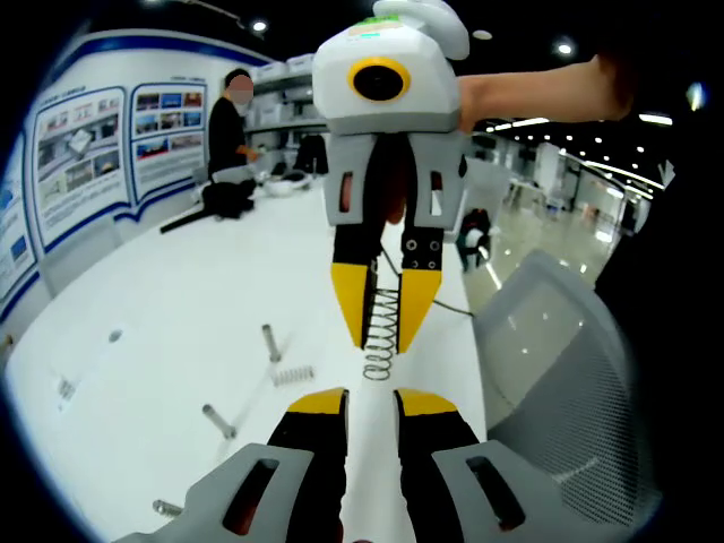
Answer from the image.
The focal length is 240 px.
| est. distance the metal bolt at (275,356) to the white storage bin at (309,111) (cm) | 437 |
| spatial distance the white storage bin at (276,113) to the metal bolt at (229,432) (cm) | 276 |
